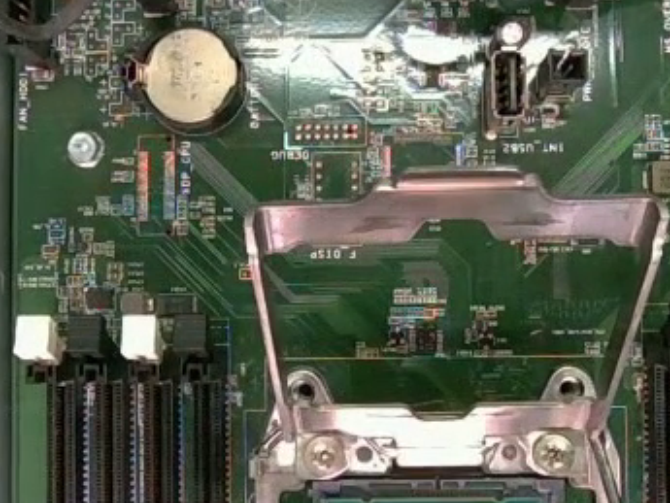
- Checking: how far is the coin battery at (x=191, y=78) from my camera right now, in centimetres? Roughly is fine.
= 16
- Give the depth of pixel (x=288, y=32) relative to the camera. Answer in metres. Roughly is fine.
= 0.17
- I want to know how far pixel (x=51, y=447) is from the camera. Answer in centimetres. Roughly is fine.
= 16
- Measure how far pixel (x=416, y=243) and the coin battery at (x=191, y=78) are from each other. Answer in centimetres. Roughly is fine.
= 6
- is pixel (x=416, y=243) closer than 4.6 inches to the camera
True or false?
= False
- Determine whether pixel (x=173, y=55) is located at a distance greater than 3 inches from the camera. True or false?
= True
